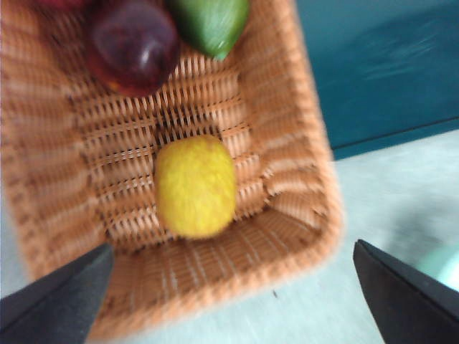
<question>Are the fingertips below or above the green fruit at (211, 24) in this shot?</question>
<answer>below</answer>
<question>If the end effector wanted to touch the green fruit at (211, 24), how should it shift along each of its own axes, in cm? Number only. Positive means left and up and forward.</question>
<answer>(1.7, 8.7, 13.8)</answer>
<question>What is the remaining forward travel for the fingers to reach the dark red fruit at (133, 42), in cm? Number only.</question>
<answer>11.0</answer>
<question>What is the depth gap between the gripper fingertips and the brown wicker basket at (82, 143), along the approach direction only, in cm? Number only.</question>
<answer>12.9</answer>
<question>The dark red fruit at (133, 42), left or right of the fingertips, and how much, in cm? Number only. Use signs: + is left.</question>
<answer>6.3</answer>
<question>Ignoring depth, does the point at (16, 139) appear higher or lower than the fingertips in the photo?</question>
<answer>higher</answer>
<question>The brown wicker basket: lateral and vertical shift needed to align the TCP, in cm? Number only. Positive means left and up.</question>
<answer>(11.4, 0.6)</answer>
